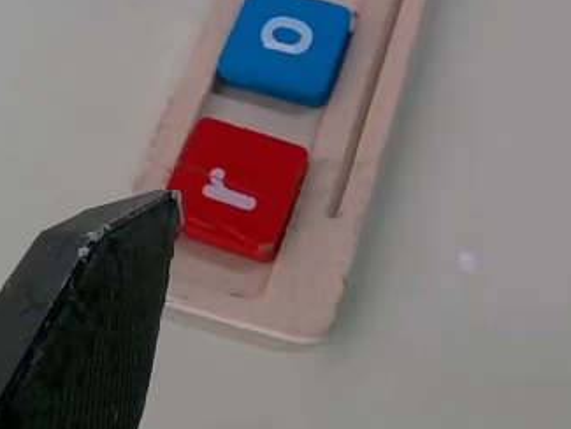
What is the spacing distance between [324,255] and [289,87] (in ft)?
0.16

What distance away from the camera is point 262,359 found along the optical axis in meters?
0.17

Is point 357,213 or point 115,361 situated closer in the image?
point 115,361

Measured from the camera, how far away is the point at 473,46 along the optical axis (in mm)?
204

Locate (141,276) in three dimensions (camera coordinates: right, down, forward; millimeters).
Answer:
(-18, 8, 89)

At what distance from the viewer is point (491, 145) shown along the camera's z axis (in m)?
0.19

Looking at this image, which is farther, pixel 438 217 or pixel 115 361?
pixel 438 217

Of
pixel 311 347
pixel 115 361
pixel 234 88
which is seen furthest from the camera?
pixel 234 88

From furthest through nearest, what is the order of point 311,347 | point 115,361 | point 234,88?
point 234,88
point 311,347
point 115,361

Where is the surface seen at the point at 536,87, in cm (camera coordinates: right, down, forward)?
(7.5, -3.8, 19.9)

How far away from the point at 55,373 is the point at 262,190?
0.380 feet

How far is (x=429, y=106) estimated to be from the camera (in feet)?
0.65

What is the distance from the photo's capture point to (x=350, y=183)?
186mm

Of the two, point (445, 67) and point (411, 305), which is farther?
point (445, 67)

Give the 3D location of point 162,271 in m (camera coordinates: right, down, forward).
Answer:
(-0.016, 0.008, 0.097)

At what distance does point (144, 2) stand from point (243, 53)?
0.132ft

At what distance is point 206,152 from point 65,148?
0.04 meters

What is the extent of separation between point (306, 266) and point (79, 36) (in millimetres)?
98

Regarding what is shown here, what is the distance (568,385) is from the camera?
16.7cm

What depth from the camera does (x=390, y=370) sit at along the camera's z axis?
0.560 ft

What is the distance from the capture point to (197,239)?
180mm

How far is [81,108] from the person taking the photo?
0.655 feet

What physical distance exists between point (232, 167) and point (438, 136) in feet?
0.19
